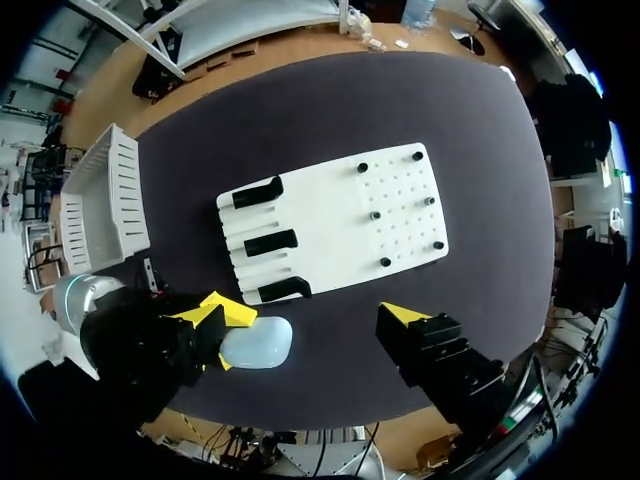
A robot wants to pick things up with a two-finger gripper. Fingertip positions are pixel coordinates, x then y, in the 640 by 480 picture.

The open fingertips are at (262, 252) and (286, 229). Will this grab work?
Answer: No

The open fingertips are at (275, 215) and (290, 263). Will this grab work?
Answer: Yes

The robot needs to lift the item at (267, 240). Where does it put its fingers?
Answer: [[270, 224], [278, 257]]

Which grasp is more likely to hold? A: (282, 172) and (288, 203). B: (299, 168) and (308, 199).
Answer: A

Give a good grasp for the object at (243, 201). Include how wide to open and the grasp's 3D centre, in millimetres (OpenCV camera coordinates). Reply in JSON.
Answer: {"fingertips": [[257, 179], [265, 211]], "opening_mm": 43, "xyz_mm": [-58, -48, 259]}

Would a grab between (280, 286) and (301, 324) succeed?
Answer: No

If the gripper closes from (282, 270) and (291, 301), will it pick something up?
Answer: Yes

